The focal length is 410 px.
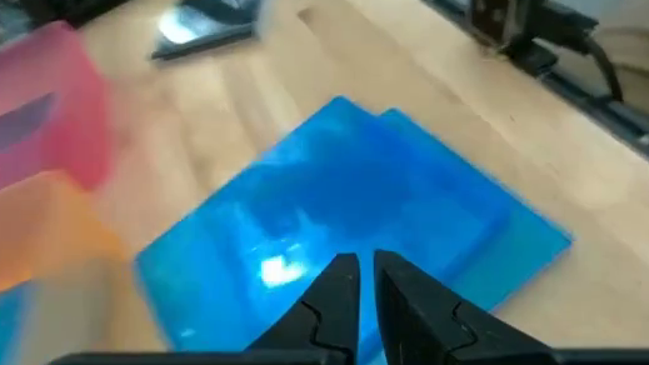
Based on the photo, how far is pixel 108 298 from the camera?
0.259m

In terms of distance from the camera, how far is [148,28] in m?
0.485

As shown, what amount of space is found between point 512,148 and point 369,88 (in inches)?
4.50

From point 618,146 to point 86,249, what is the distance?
32.0 centimetres

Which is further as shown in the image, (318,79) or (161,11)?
(161,11)

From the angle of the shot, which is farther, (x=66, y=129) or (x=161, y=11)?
(x=161, y=11)

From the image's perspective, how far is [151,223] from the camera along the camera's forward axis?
29.1cm

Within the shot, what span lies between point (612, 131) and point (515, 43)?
84mm

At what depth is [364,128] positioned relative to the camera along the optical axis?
256 millimetres

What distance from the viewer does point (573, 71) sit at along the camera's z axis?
25.9 cm

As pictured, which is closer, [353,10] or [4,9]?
[353,10]

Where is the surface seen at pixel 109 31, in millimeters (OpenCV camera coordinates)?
(-273, -191, 514)

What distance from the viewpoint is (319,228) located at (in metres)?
0.223

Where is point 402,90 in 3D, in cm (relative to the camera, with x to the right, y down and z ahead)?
(5.6, -6.7, 29.5)

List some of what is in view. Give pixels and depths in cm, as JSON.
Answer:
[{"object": "grey case", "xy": [216, 11], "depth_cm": 43.9}]

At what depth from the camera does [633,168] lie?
0.211m

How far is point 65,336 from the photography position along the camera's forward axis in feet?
0.680

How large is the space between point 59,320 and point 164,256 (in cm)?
6.0
